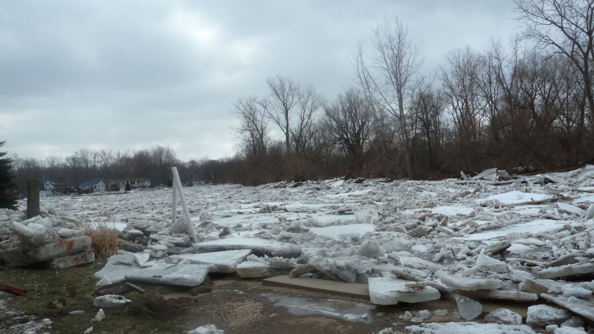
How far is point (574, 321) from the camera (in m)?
2.46
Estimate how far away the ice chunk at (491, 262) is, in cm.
361.5
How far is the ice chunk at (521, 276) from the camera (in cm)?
338.7
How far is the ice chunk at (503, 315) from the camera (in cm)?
267.4
